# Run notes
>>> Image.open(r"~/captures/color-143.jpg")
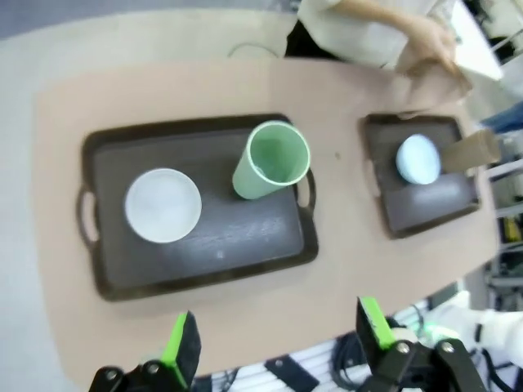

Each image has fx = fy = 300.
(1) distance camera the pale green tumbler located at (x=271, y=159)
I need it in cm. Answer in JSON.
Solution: {"answer_cm": 47}
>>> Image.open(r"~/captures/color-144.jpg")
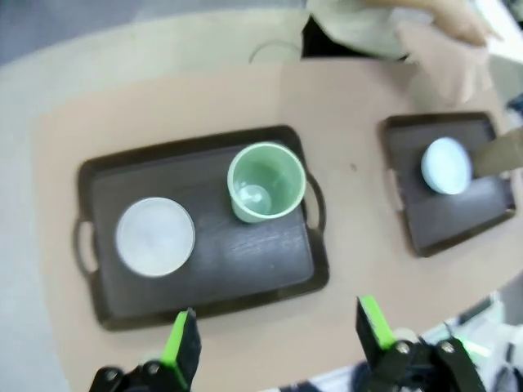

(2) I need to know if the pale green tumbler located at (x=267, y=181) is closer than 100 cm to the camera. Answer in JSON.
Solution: {"answer": true}
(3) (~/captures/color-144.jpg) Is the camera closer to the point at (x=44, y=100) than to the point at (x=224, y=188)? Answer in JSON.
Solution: {"answer": false}
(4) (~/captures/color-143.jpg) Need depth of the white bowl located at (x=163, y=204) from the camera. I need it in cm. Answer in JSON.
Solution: {"answer_cm": 47}
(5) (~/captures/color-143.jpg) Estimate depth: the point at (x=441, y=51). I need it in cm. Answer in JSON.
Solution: {"answer_cm": 46}
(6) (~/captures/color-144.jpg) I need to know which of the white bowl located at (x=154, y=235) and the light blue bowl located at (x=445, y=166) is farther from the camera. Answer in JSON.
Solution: {"answer": "light blue bowl"}
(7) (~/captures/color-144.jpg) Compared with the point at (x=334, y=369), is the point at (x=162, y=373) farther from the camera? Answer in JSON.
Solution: {"answer": false}
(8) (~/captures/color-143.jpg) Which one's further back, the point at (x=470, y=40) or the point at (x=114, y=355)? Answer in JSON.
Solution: {"answer": "point at (x=470, y=40)"}
